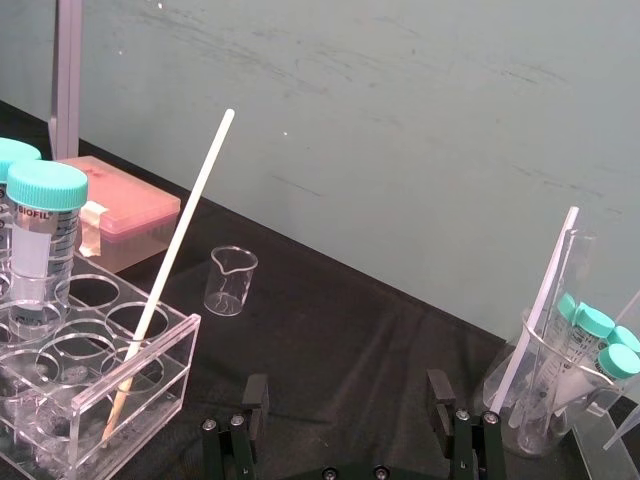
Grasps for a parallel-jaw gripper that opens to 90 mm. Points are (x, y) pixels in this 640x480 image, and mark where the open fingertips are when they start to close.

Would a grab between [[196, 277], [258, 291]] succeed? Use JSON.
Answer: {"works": true}

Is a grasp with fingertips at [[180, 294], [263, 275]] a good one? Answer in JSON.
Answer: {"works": false, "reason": "blocked"}

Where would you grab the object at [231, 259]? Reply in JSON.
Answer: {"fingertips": [[192, 277], [261, 292]]}

